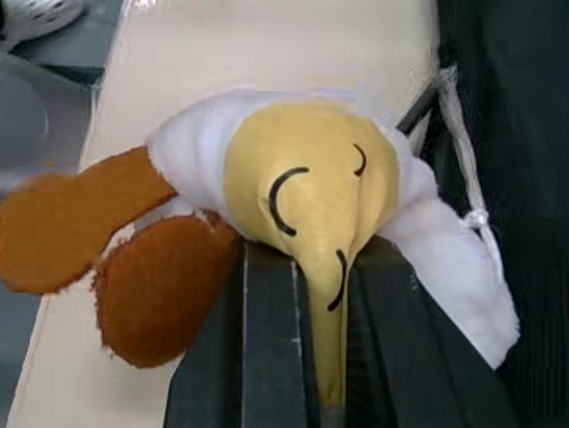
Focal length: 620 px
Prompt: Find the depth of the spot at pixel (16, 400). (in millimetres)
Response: 158 millimetres.

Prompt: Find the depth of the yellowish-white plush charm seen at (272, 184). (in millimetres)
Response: 81 millimetres.

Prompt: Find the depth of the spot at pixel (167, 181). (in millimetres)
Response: 104 millimetres.

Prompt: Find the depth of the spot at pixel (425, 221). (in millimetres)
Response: 105 millimetres.

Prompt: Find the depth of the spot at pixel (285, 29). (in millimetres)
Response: 201 millimetres.

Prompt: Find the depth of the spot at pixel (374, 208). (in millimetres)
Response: 88 millimetres.

